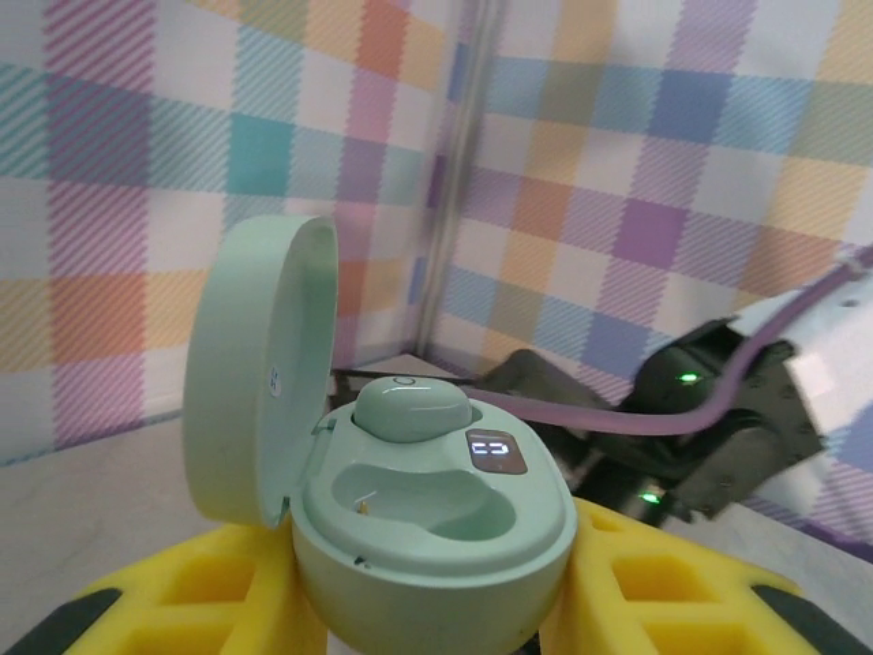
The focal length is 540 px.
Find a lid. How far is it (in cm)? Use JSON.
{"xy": [262, 340], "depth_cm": 5.2}
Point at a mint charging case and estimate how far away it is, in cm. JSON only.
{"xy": [428, 505], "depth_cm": 7.2}
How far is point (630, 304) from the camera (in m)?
0.80
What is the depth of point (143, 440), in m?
0.56
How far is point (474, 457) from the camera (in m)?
0.08
